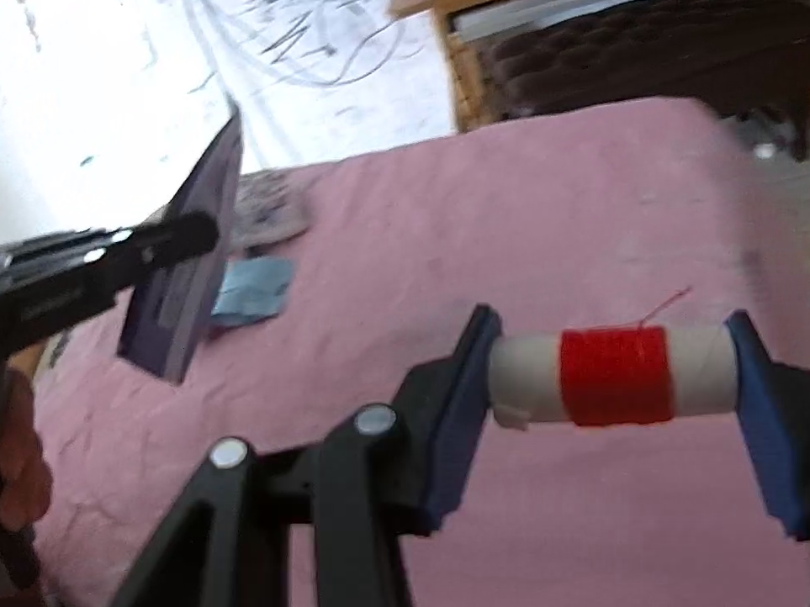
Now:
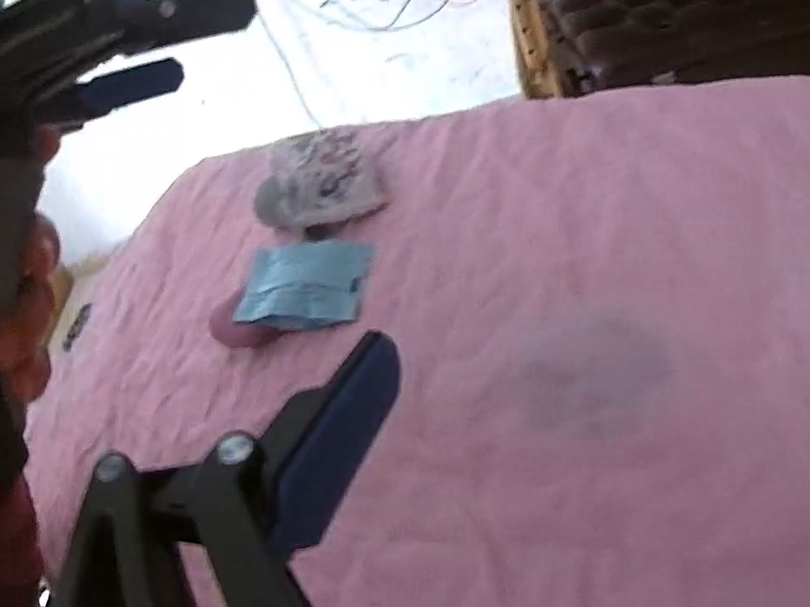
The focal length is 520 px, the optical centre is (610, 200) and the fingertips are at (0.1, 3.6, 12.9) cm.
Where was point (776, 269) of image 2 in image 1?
[592, 253]
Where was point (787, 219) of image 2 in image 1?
[608, 214]
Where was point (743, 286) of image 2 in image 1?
[563, 268]
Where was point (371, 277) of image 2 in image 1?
[292, 283]
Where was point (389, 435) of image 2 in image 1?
[297, 391]
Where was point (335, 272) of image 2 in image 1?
[267, 280]
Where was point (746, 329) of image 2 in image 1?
[559, 301]
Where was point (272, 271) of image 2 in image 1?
[224, 280]
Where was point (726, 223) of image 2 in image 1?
[558, 221]
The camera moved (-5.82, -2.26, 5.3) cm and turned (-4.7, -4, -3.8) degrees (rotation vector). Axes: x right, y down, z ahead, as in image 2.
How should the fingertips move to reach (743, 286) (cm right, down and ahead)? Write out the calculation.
Same point in image 1: (563, 268)
Lens distortion: small
With the camera's turn undone = (563, 268) rotated by (4.7, 4, 3.8) degrees = (597, 223)
Disparity in x = 597 - 743 = -146 px
Pixels from centre = 597 - 610 = -13 px
Depth = (focal length × move right - pixels from centre × move ahead) / disparity = (520 × (-5.82) - (-13) × 5.3) / (-146) = (-3026.4 - (-68.9)) / (-146) = -2957.5 / (-146) = 20.3 cm
Right of the camera ≈ 5.4 cm
Down from the camera ≈ 3.5 cm
From the fingertips = (right, down, depth) - fingertips = (5.4, 3.5, 20.3) - (0.1, 3.6, 12.9) = (5.3, -0.1, 7.4) cm
Between the fingers? no
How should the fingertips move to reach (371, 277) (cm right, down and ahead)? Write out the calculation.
Same point in image 1: (292, 283)
Lens distortion: too large to triangulate
Depth by eye ≈ 23.4 cm
Right of the camera ≈ -11.7 cm
Down from the camera ≈ 3.8 cm
From the fingertips = (right, down, depth) - fingertips = (-11.7, 3.8, 23.4) - (0.1, 3.6, 12.9) = (-11.8, 0.2, 10.5) cm
Between the fingers? no
